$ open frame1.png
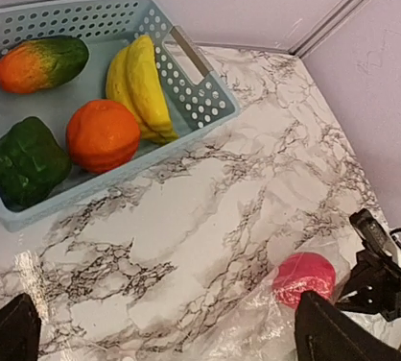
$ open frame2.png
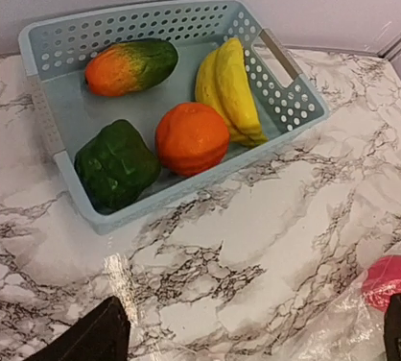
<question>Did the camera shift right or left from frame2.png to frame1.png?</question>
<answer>right</answer>
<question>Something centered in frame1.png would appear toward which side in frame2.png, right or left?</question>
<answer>right</answer>
